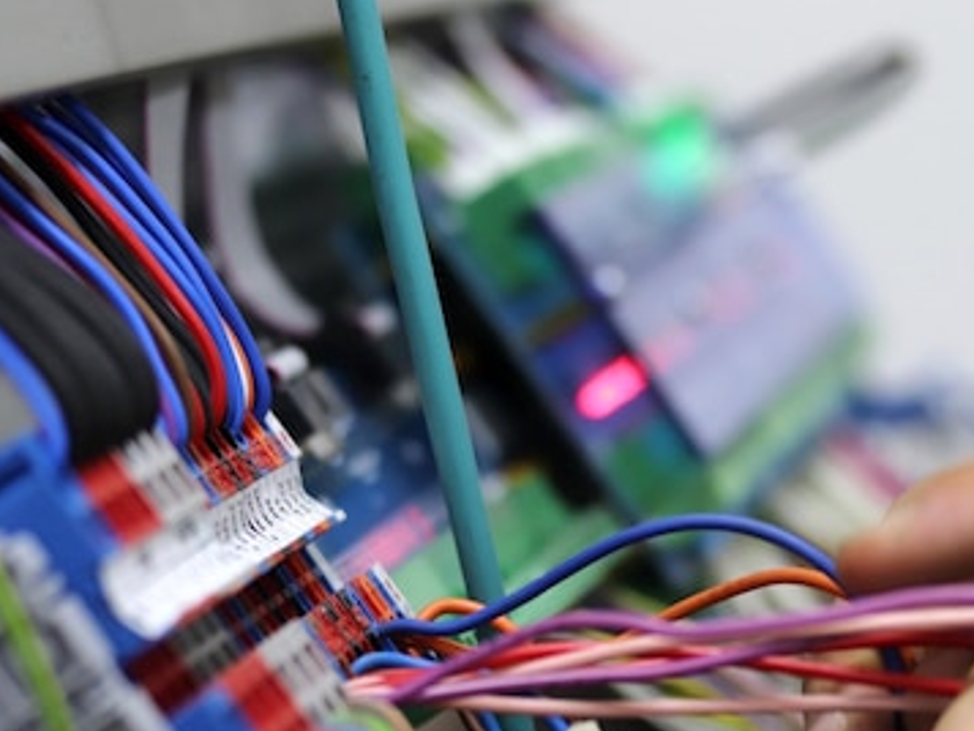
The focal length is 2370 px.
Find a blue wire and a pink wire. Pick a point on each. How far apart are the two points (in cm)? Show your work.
Blue wire: at (607, 552), depth ~ 33.7 cm
Pink wire: at (705, 705), depth ~ 30.6 cm
Difference in the image plane ~ 2.3 cm
Depth difference = 33.7 - 30.6 = 3.1 cm
Straight-line distance = sqrt(difference in the image plane**2 + depth difference**2) = sqrt(2.3**2 + 3.1**2) = 3.9 cm
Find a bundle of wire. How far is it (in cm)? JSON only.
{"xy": [66, 274], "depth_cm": 31.6}
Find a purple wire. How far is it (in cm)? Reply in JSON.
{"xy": [828, 617], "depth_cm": 30.1}
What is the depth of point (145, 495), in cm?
29.5
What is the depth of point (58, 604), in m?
0.281
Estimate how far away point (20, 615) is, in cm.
27.8
